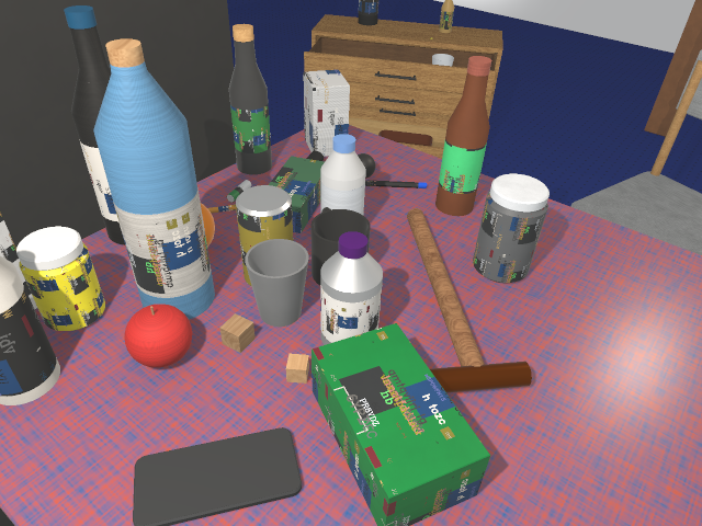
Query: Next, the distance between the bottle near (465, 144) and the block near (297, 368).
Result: approximately 40.6 centimeters
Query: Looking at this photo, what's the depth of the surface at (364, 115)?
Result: approximately 253.4 centimeters
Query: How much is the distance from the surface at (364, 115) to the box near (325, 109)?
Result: approximately 165.1 centimeters
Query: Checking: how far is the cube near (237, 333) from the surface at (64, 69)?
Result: approximately 64.6 centimeters
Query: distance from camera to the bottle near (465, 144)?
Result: approximately 78.4 centimeters
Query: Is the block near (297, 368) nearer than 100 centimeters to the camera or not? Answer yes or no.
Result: yes
